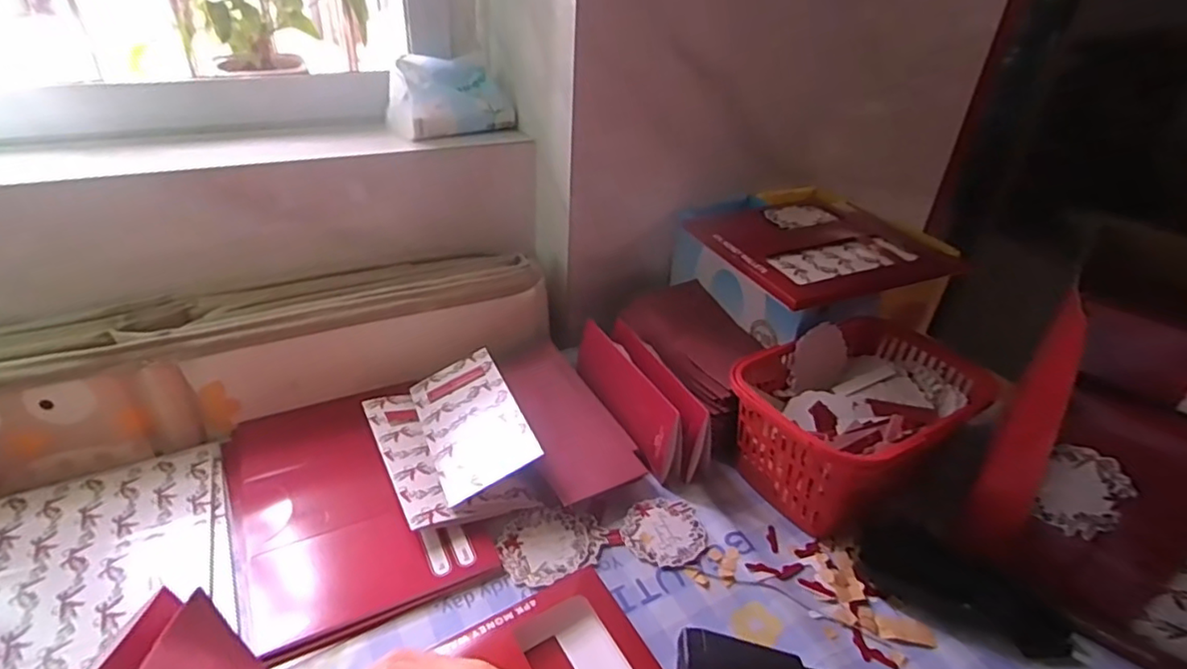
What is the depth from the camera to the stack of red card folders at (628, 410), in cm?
60.5
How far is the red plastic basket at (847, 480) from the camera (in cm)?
56.5
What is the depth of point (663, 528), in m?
0.520
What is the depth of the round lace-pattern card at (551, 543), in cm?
50.4
